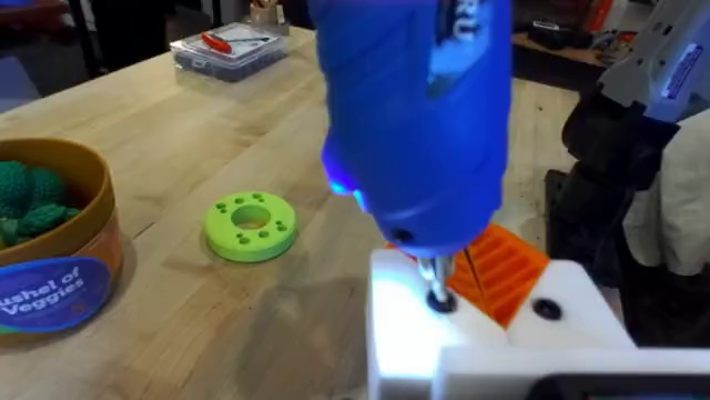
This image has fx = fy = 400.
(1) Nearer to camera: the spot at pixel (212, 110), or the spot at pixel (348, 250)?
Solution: The spot at pixel (348, 250).
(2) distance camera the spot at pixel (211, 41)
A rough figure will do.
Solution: 70 cm.
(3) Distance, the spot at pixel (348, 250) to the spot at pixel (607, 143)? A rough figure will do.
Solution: 26 cm.
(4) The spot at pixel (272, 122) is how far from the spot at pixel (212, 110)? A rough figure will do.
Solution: 9 cm.
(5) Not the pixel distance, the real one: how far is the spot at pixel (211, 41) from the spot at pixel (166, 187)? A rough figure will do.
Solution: 36 cm.
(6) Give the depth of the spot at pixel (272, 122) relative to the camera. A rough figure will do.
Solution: 59 cm.
